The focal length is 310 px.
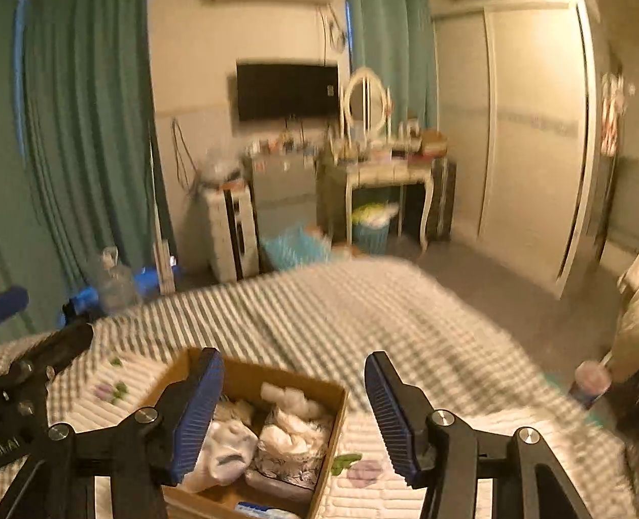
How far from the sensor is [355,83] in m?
2.02

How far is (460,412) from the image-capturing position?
38.9 cm

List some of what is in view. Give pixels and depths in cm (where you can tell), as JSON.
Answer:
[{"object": "bed stand teal curtains", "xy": [82, 127], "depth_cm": 142.2}, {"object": "wall-mounted black television", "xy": [288, 91], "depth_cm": 185.7}, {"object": "blue-and-white packet", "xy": [268, 512], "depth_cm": 23.7}, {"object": "pale sliding wardrobe", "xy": [534, 137], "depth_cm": 161.0}, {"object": "oval mirror", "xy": [377, 162]}]

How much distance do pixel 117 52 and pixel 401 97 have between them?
2.09 m

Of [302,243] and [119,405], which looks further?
[302,243]

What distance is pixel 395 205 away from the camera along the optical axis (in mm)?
2410

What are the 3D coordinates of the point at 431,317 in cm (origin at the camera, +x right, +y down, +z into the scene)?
(21.3, 10.6, 55.8)

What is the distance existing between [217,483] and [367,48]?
255.4 cm

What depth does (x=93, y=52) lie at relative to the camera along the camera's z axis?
4.086 ft

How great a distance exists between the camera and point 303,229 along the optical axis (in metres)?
1.87

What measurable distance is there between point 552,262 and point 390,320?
6.107 ft

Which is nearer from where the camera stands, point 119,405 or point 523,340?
point 119,405

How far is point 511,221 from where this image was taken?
6.484ft

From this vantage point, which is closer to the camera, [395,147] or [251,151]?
[251,151]

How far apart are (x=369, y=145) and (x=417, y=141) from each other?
380 millimetres

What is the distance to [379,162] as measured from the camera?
2004mm

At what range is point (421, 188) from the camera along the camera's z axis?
7.337 ft

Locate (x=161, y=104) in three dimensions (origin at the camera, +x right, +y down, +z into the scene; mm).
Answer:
(-967, -992, 1613)
